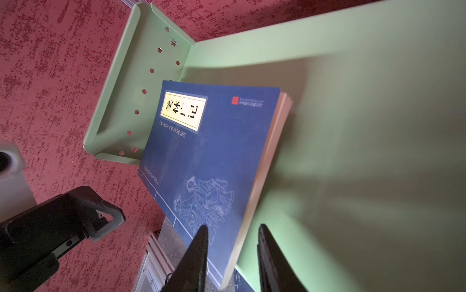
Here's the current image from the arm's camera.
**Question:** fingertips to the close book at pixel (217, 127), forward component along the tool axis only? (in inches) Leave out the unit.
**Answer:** 2.7

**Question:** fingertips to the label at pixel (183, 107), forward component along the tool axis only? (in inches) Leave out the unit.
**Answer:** 4.6

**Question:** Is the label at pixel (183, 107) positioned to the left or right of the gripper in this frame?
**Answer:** left

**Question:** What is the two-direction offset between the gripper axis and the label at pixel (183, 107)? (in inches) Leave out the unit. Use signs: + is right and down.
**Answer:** [-2.1, -1.5]

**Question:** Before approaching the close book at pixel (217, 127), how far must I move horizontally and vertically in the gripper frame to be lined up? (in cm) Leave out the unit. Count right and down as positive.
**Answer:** [-1.2, -3.6]

